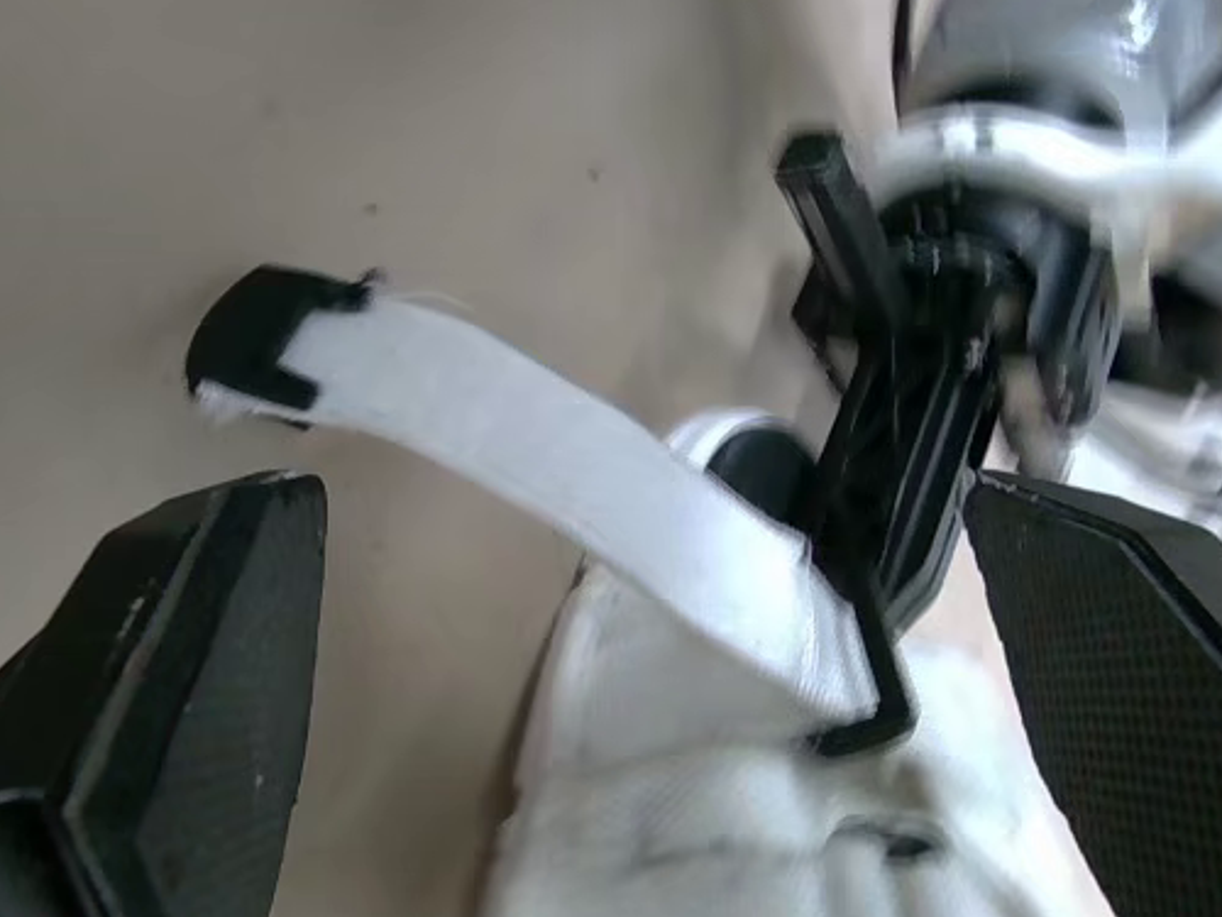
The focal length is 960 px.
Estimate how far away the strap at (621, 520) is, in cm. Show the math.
Physical span ~ 9.3 cm
Opposite edges: (217, 302), (864, 652)
Span in the image = sqrt((864 - 217)**2 + (652 - 302)**2) = 736 px
Distance = focal length * physical span / span in the image = 960 * 9.3 / 736 = 12.1 cm
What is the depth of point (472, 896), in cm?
14.6
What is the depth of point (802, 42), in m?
0.286
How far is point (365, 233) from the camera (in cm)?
14.9
